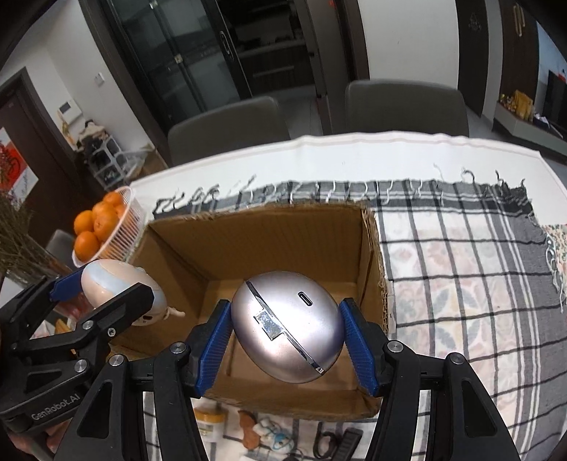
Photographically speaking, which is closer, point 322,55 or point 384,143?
point 384,143

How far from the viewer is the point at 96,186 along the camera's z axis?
1.380 metres

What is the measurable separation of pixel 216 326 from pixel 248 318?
0.050 feet

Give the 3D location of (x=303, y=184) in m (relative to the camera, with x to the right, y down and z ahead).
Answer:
(0.037, -0.087, 0.413)

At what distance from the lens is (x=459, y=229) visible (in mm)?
276

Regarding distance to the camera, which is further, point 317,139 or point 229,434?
point 317,139

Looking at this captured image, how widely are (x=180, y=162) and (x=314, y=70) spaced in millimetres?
1143

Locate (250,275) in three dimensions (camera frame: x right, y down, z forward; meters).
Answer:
(-0.042, 0.058, 0.285)

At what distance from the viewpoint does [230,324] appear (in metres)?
0.104

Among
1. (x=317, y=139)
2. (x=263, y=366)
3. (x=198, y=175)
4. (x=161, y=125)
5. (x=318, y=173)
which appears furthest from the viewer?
(x=161, y=125)

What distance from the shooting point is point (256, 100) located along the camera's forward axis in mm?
500

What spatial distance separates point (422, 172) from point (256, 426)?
1.590 ft

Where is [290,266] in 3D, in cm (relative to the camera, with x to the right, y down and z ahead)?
(0.8, 4.0, 25.0)

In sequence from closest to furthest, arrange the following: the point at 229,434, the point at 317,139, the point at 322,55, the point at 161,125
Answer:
1. the point at 229,434
2. the point at 317,139
3. the point at 322,55
4. the point at 161,125

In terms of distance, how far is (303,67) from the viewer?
2452 mm

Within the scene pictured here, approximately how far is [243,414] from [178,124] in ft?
2.307

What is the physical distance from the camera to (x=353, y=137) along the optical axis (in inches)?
18.80

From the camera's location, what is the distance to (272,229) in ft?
0.643

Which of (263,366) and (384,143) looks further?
(384,143)

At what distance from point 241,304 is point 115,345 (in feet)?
0.543

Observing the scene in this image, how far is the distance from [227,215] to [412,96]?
572 mm

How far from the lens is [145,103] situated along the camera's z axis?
1231mm

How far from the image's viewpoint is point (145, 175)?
1.428 metres
